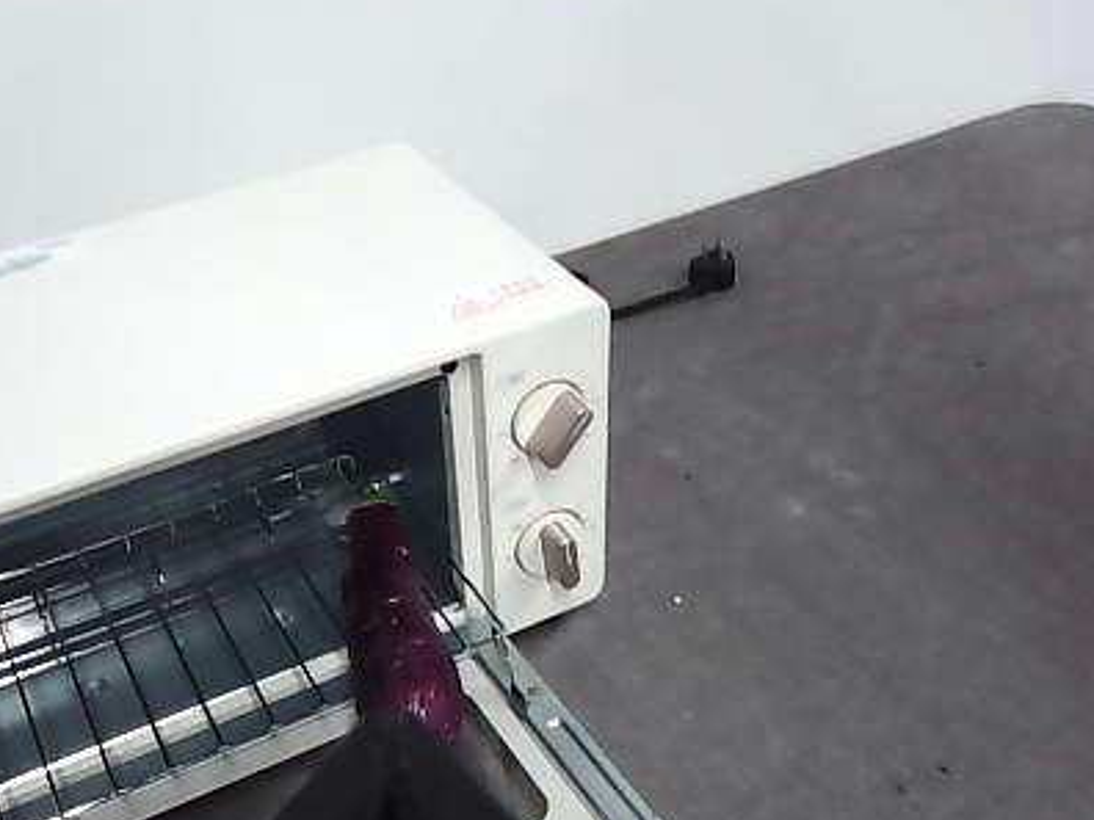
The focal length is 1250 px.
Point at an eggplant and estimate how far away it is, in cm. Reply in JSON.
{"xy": [418, 688], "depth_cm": 50.0}
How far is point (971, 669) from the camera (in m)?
0.620
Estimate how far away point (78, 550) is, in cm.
67.3
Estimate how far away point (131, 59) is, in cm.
78.1
